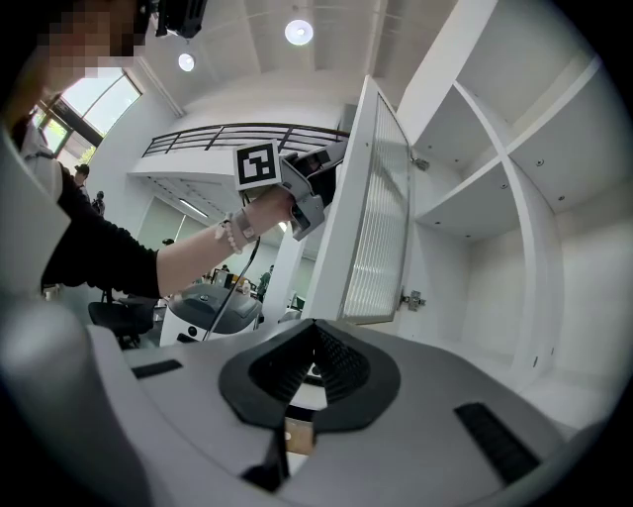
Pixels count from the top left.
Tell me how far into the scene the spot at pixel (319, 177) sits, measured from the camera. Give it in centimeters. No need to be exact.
23 cm
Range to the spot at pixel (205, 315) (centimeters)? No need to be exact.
61 cm
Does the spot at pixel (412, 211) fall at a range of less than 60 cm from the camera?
yes
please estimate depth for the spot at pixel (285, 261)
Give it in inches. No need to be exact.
58 in
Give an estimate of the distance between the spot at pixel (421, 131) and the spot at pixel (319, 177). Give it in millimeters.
456 mm
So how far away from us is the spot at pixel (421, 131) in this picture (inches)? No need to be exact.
14 in
